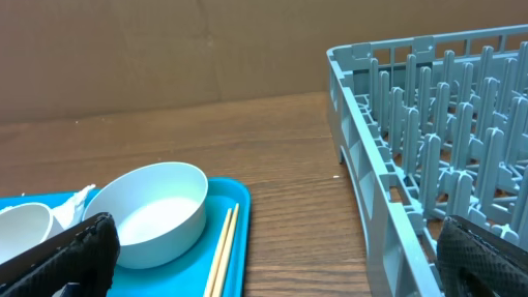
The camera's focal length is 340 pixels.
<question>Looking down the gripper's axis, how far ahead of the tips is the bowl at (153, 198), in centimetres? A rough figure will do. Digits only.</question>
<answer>23</answer>
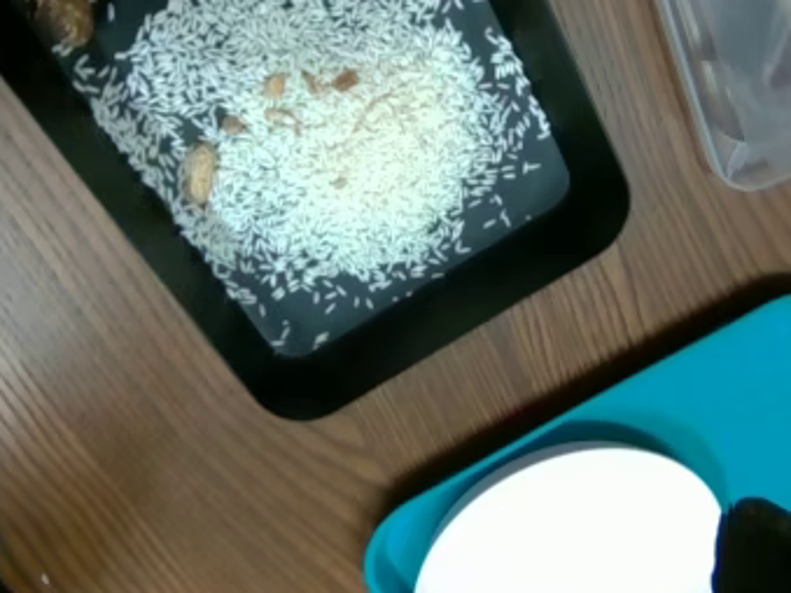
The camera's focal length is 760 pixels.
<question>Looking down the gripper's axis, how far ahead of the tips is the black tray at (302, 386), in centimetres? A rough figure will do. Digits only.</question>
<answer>23</answer>
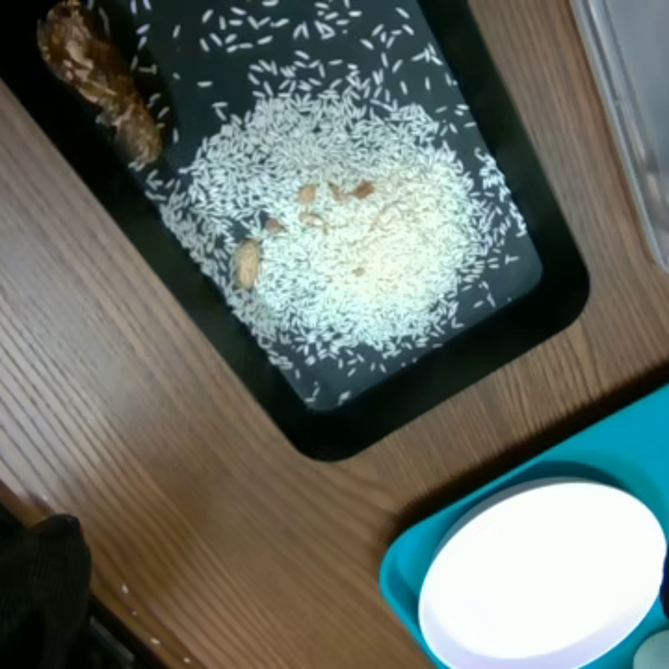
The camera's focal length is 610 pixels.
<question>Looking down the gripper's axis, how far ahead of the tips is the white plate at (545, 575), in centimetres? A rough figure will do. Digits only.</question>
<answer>25</answer>
